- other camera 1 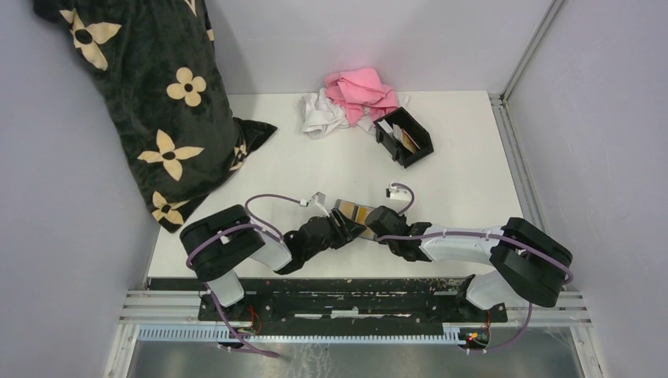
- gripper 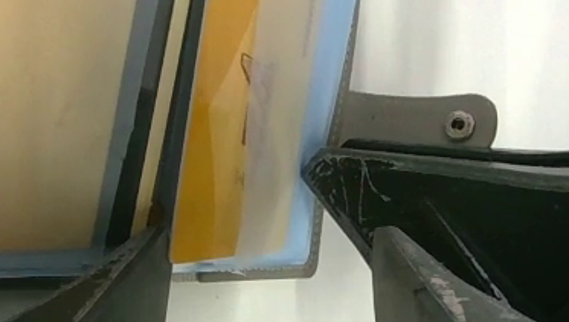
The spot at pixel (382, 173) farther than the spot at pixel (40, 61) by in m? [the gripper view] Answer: 0.069 meters.
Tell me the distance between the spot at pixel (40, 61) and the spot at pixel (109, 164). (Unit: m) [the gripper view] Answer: 0.025 meters.
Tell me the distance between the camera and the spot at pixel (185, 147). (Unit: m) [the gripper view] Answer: 0.147 meters.
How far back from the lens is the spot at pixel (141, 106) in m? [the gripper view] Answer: 0.134 meters.
